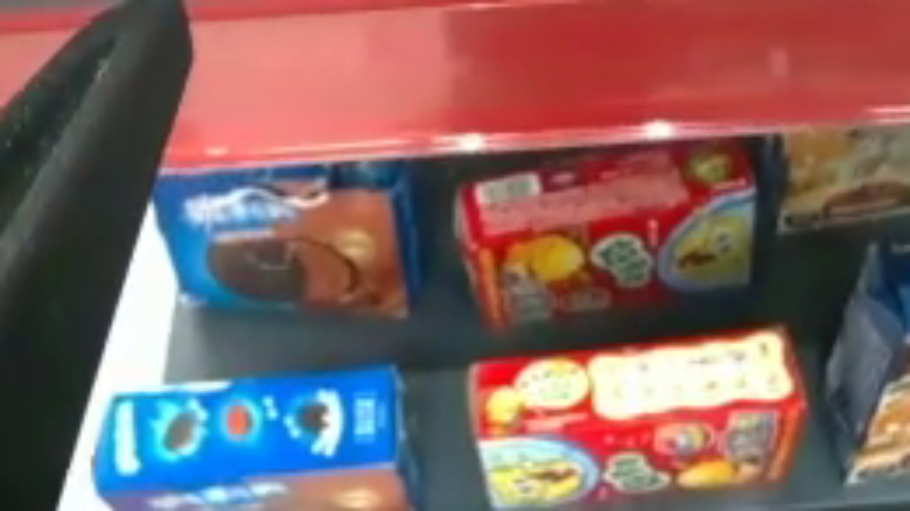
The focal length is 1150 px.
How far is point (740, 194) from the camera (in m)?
0.581
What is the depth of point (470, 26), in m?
0.249
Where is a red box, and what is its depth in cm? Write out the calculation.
Pixel: (607, 425)
Endpoints: (477, 439), (804, 401)
Span in pixels = √((804 - 477)² + (439 - 401)²) = 329 px
Real span ≈ 14.8 cm
Distance from the camera = focal length · real span / span in pixels = 1150 · 14.8 / 329 = 51.7 cm
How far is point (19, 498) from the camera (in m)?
0.089
